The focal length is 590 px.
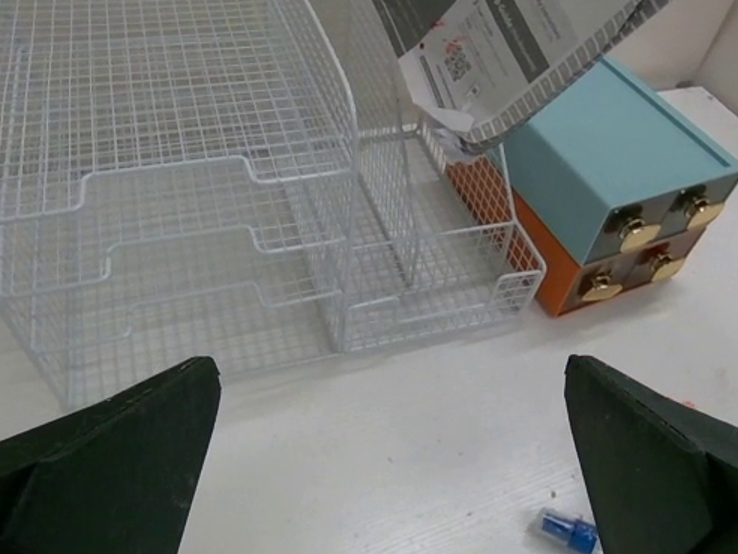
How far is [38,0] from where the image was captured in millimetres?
523

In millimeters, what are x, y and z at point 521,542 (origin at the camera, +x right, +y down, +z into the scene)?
(114, 198, 421)

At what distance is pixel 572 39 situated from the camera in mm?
351

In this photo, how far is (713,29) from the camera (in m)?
0.852

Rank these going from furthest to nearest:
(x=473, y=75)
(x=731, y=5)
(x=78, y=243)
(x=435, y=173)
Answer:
1. (x=731, y=5)
2. (x=435, y=173)
3. (x=78, y=243)
4. (x=473, y=75)

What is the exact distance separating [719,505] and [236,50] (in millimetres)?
621

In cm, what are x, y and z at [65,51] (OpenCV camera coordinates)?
(-27.3, -20.3, 55.7)

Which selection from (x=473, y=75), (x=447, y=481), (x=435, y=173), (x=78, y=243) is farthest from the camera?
(x=435, y=173)

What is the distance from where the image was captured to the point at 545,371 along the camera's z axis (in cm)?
52.3

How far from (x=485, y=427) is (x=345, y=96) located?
28.9 cm

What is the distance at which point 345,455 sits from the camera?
460 mm

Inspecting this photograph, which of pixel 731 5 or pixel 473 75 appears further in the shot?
pixel 731 5

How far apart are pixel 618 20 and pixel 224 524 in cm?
41.6

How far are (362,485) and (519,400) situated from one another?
6.21 inches

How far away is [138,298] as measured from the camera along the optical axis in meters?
0.553

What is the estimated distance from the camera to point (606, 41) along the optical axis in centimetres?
33.4

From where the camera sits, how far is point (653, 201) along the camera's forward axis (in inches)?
18.63

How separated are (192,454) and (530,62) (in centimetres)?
33.5

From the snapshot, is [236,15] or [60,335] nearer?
[60,335]

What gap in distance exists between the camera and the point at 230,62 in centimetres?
61.8

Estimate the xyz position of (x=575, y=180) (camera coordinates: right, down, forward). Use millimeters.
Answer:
(172, -80, 482)

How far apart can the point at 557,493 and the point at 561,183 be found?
257mm

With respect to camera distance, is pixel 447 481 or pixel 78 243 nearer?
pixel 447 481
